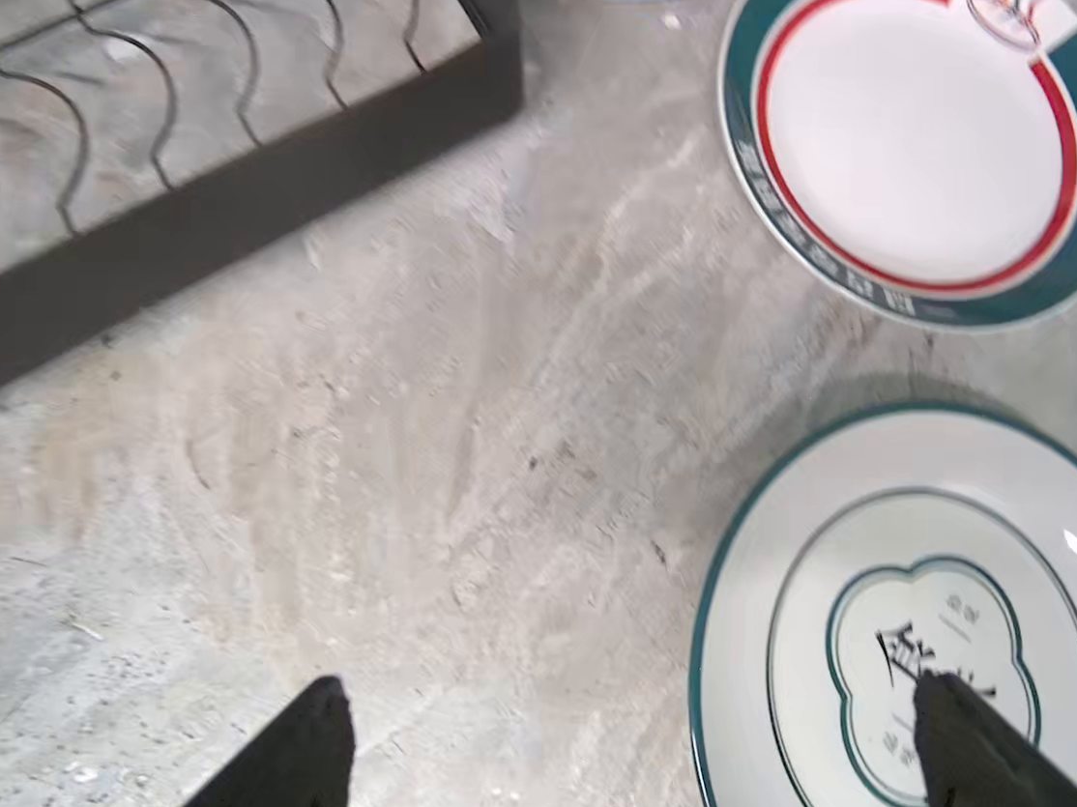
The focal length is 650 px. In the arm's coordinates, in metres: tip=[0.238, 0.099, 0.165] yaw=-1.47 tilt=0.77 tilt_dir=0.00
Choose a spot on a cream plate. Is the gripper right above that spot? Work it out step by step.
Cream plate: at (928, 542)
Going straight down, the gripper lands at: (578, 613)
Gap right in the picture: about 0.143 m
Gap up in the picture: about 0.025 m
Picture right, in the arm's axes = (cos(yaw), sin(yaw)) = (cos(-1.47), sin(-1.47)) = (0.101, -0.995)
Picture up, in the arm's axes = (-sin(yaw), cos(yaw)) = (0.995, 0.101)
Move = gap right * picture right + gap up * picture up = 0.143 * (0.101, -0.995) + 0.025 * (0.995, 0.101) = (0.039, -0.140) m
Goal = tip + move = (0.238, 0.099) + (0.039, -0.140) = (0.277, -0.041) m
Distance to move = sqrt(0.039^2 + (-0.140)^2) = 0.145 m
Lined up (within 0.02 m)? 0.145 >= 0.02, so no
